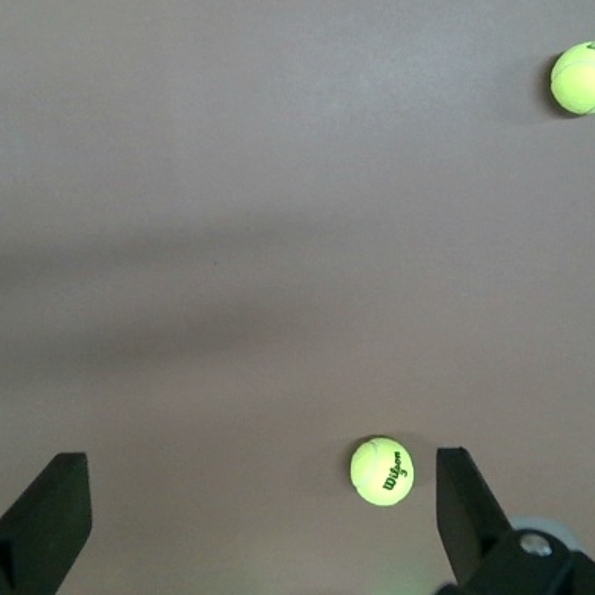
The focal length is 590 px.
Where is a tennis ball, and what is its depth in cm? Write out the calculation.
Position in the image: (589, 77)
Edge pixels: (589, 41), (589, 113)
Size in the image = 113 - 41 = 72 px
Physical size: about 6.6 cm
Distance from the camera = focal length * physical size / size in the image = 590 * 6.6 / 72 = 54.1 cm
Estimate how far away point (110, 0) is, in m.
0.59
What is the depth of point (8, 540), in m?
0.12
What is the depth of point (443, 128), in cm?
60.9
